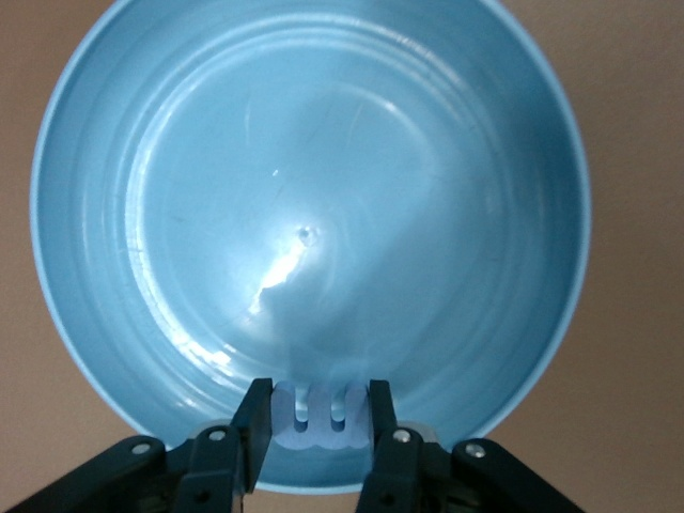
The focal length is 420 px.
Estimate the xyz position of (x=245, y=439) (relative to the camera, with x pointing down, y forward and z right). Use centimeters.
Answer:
(5.3, 12.3, -3.0)

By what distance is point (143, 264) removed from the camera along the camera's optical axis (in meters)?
0.173

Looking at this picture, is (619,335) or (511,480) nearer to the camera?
(511,480)

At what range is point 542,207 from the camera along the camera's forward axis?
5.81 inches

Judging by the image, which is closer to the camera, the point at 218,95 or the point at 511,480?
the point at 511,480

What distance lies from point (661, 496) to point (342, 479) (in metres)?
0.138

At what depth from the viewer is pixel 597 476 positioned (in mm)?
177

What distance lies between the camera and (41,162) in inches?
5.88

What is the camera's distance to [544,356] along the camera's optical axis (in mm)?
145

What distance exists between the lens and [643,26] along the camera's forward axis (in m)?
0.153

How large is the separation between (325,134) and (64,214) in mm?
106

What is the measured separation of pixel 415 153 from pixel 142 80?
0.108 m

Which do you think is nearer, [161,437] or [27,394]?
[161,437]

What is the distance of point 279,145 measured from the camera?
164mm

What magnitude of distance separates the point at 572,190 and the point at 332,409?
12.1cm

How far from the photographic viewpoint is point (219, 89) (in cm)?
16.1

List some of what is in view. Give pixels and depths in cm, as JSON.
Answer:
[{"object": "blue plate", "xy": [309, 214], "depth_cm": 16.6}]

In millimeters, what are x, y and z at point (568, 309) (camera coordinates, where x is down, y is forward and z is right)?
(17, 142, 77)
